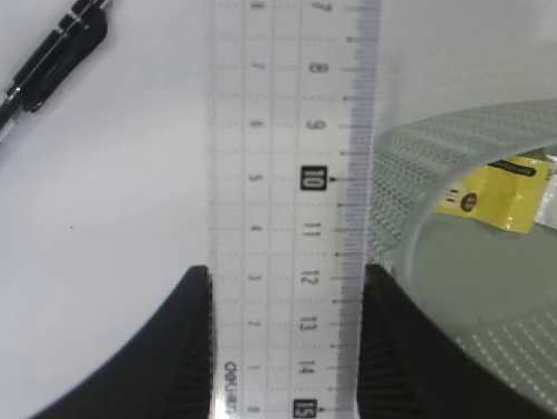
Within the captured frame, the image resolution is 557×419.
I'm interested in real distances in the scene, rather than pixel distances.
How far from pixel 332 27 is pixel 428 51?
18.8 cm

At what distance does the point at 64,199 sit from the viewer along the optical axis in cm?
23.6

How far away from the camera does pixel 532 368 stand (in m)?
0.30

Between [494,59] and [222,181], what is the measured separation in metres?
0.22

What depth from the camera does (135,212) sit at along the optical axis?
0.25 metres

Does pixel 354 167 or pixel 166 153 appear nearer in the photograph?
pixel 354 167

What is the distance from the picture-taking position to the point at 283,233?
10.3 centimetres

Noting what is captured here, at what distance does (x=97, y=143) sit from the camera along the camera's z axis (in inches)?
9.14

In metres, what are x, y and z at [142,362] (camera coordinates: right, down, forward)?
(-0.020, 0.022, 0.081)

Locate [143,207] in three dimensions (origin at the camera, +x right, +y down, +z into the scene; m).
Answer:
(-0.061, -0.001, 0.247)

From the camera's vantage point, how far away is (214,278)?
106 mm

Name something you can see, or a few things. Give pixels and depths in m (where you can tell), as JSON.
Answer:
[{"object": "basket", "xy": [407, 178], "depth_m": 0.206}, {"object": "clear ruler", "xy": [290, 143]}]

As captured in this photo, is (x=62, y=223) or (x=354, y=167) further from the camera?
(x=62, y=223)

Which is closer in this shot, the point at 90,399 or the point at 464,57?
the point at 90,399

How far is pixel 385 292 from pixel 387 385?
0.02 metres

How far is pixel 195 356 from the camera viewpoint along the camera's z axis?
0.09 metres

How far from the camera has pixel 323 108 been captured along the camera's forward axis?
0.10 m

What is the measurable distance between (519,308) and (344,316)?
26.1 cm
